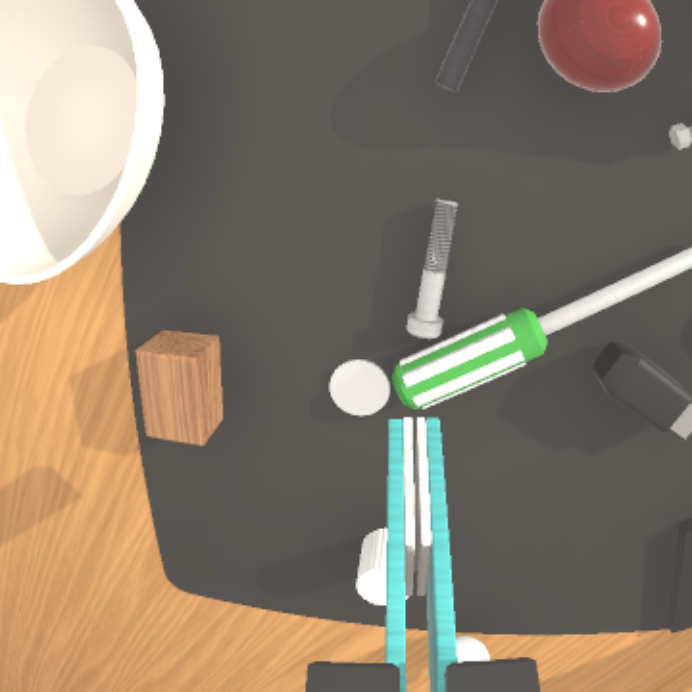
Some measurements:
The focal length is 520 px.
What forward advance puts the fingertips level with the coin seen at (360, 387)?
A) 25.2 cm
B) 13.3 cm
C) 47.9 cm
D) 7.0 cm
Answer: D)
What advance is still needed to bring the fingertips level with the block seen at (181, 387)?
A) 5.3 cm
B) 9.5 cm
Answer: A)
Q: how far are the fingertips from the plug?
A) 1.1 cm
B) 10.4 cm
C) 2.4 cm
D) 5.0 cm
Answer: B)
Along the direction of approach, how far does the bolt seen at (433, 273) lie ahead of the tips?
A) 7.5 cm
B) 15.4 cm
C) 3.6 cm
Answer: A)
